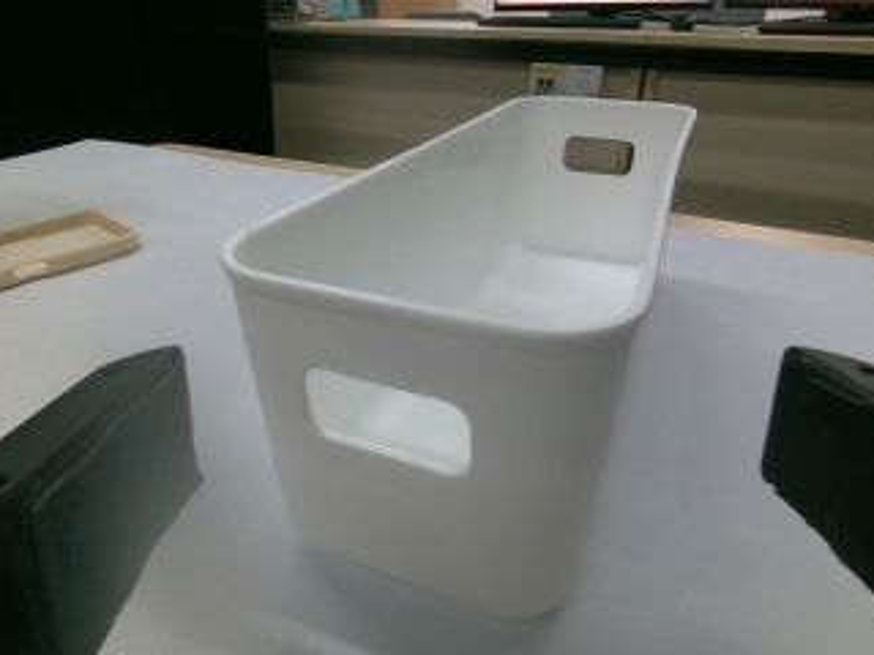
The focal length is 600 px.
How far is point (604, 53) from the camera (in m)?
1.06
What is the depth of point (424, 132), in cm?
162.5
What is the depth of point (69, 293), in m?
0.34
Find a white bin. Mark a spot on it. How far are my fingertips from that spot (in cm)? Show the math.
Where the fingertips would meet: pixel (469, 361), depth ≈ 11.2 cm
White bin: pixel (446, 287), depth ≈ 29.2 cm
Forward = object depth - fingertip depth = 29.2 - 11.2 = 18.0 cm
Right of the fingertips ≈ 0.3 cm
Down from the fingertips ≈ -2.5 cm
Total distance = √(forward² + right² + down²) = √(18.0² + 0.3² + (-2.5)²) = 18.2 cm
